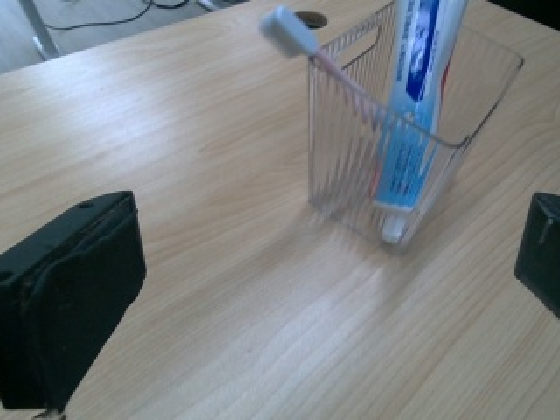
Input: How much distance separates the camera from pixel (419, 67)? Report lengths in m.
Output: The depth is 0.215 m.
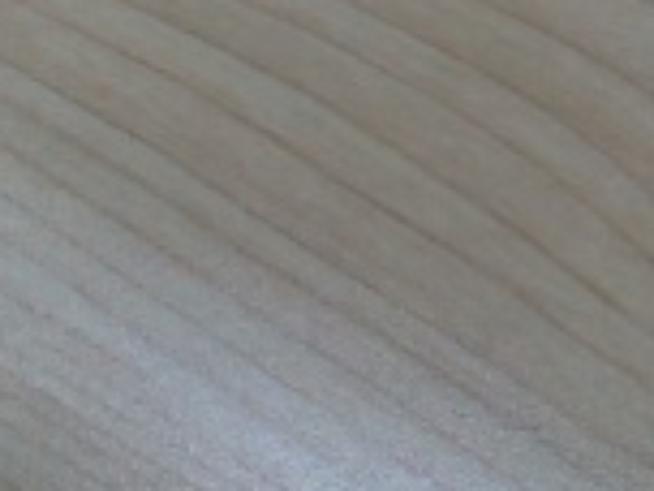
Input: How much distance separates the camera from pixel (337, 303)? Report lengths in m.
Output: The depth is 0.111 m.
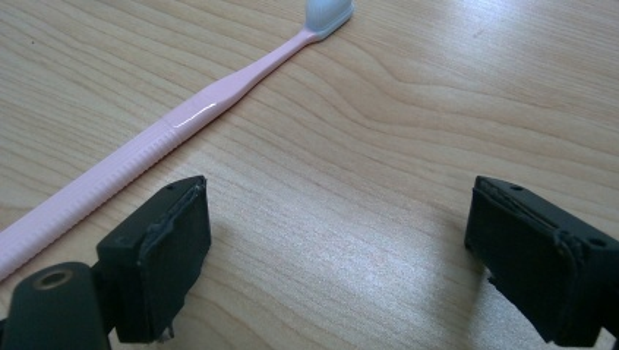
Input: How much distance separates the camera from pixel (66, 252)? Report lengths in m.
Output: The depth is 0.102 m.
